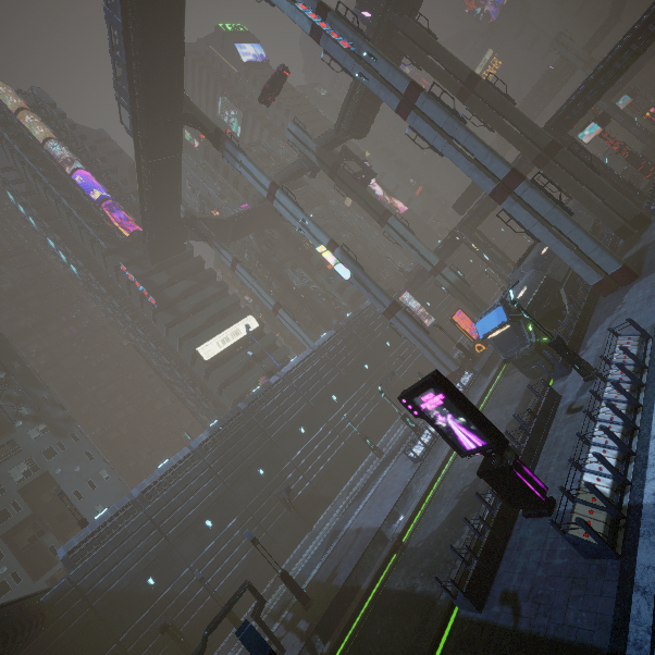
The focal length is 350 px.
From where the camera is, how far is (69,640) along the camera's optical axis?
24636 mm

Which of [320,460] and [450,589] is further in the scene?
[320,460]

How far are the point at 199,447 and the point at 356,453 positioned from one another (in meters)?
16.6

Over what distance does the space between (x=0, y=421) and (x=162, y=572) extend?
3307 centimetres

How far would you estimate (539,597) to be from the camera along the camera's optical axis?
375 inches

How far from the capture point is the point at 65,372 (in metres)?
67.9

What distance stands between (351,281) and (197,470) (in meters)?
23.7

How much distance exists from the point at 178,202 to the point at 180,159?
6894 mm

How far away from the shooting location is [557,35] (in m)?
67.5

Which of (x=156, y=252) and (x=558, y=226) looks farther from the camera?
(x=156, y=252)

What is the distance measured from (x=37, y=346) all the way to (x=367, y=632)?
7890cm

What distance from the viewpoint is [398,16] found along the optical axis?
31.9 metres

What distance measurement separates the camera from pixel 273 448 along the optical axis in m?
36.2

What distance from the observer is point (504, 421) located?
22.4 metres

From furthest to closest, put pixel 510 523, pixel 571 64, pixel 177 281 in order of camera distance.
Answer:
1. pixel 571 64
2. pixel 177 281
3. pixel 510 523

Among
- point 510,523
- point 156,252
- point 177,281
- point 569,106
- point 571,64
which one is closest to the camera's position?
point 510,523

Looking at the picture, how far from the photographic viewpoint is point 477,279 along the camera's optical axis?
6051cm

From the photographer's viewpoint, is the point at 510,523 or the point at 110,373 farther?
the point at 110,373

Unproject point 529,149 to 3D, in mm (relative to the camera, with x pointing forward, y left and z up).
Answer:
(29642, -17349, 15249)

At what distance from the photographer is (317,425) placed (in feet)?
128

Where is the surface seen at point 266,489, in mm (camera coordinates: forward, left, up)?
(33805, 5941, -15698)

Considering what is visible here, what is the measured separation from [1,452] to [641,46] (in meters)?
73.7

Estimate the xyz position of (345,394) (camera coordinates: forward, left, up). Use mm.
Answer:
(42306, -2206, -8189)
